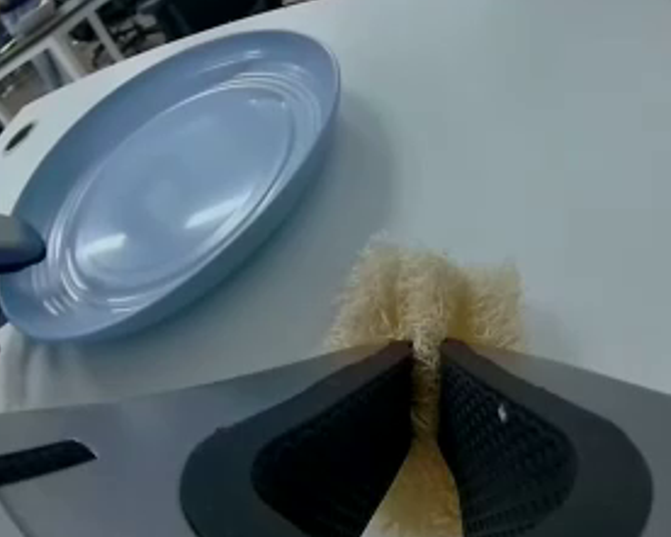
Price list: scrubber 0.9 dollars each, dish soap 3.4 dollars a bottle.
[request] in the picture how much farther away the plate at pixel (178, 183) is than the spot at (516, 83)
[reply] Behind the spot at (516, 83), at a greater camera distance, sits the plate at pixel (178, 183), by 5.3 centimeters.
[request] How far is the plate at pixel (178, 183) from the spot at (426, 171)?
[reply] A string stretched from the plate at pixel (178, 183) to the spot at (426, 171) would measure 16.2 centimeters.
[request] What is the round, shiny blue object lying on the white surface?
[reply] Plate
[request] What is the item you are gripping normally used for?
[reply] Scrubbing and washing dishes
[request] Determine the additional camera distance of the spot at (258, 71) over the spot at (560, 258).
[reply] The difference in camera distance, the spot at (258, 71) minus the spot at (560, 258), is 12.8 centimeters.
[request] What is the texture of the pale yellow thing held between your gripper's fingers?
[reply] Rough and fibrous
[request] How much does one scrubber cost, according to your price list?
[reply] One scrubber costs 0.9 dollars.
